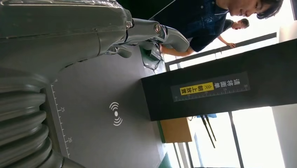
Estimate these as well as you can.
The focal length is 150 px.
If I'm looking through this camera, how far away is pixel (272, 62) in inches? Number only.
Answer:
14
I'd like the distance from the camera to pixel (279, 94). Report lengths in inches. Number only.
Answer:
14
Guess how far pixel (282, 84) is from the lens. Report lengths in inches. Number only.
Answer:
14
Estimate how far from the lens pixel (280, 57) is. Report lengths in inches. Number only.
Answer:
14
